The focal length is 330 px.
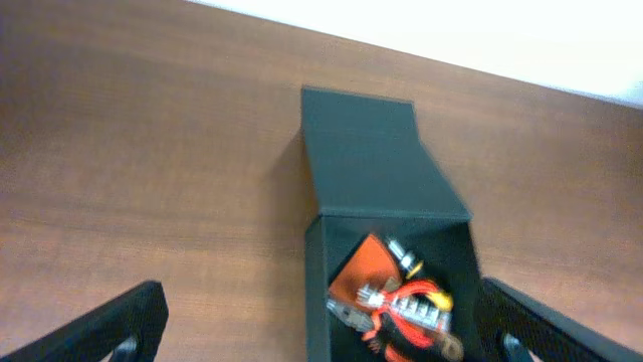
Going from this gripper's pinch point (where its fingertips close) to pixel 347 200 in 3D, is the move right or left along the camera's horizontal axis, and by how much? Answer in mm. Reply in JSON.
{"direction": "right", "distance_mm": 30}

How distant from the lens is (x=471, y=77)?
2.158 ft

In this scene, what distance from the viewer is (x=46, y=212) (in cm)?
36.8

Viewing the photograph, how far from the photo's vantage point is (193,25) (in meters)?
0.533

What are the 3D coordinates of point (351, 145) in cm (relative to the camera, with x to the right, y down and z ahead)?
(4.3, -5.5, 49.2)

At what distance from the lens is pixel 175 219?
0.401 m

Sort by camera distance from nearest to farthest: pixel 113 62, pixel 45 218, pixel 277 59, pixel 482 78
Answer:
pixel 45 218 < pixel 113 62 < pixel 277 59 < pixel 482 78

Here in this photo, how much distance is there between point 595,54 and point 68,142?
2.994 feet

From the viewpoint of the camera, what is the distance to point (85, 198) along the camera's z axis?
385 millimetres

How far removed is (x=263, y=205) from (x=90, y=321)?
1.214 ft

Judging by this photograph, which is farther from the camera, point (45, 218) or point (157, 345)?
point (45, 218)

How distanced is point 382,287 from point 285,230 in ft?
0.472

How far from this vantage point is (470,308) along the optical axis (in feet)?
1.293

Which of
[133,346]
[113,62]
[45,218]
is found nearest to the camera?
[133,346]

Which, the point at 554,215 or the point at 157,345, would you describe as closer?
the point at 157,345

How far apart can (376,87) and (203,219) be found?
1.202 ft

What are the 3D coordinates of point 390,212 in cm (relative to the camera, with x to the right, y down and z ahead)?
(8.0, 3.6, 38.4)

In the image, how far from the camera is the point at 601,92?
734 mm

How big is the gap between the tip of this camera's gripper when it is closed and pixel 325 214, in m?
0.272

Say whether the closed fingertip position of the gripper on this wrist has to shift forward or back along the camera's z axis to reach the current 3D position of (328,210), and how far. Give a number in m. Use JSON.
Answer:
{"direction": "forward", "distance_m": 0.270}

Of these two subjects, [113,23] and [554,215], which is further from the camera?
[554,215]

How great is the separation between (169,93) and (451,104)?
19.09 inches

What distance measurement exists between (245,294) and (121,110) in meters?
0.300

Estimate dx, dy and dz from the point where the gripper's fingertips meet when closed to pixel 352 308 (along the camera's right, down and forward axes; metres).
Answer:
(0.037, 0.120, 0.302)

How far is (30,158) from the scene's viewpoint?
0.387 meters

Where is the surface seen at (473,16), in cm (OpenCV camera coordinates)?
(26.7, -29.1, 57.0)

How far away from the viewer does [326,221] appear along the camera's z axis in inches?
15.22
